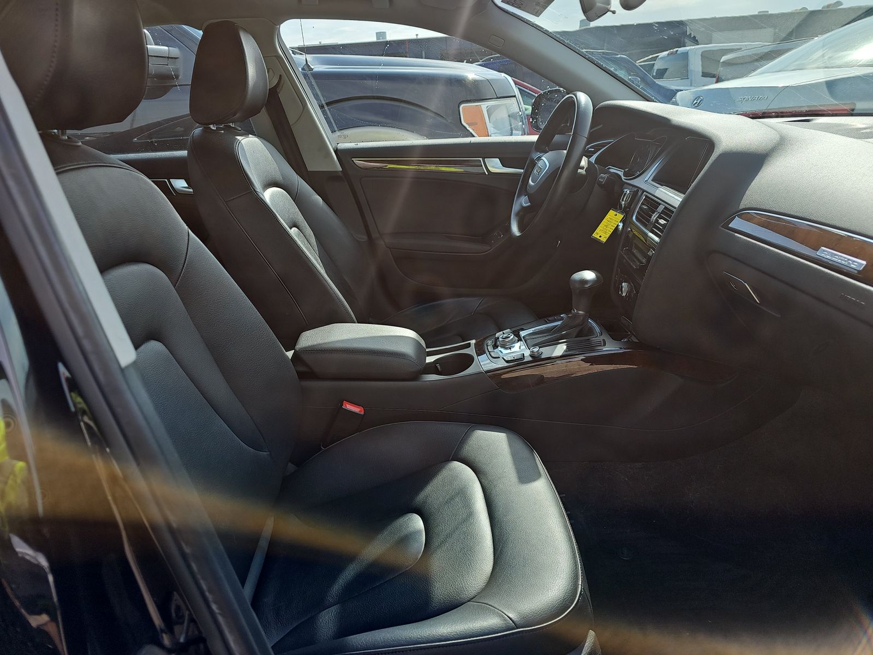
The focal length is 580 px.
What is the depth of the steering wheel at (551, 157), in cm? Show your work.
Edge pixels: (584, 93), (525, 240)
Actual span ≈ 40.0 cm
Span in pixels = √((584 − 525)² + (240 − 93)²) = 158 px
Depth = focal length × actual span ÷ span in pixels = 580 × 40.0 ÷ 158 = 146.8 cm
